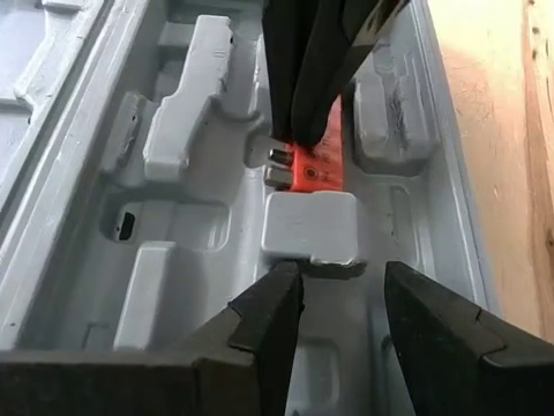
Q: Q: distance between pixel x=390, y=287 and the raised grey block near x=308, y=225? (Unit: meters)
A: about 0.031 metres
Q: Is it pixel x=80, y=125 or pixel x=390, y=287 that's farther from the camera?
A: pixel x=80, y=125
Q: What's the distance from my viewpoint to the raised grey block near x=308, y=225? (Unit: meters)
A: about 0.114 metres
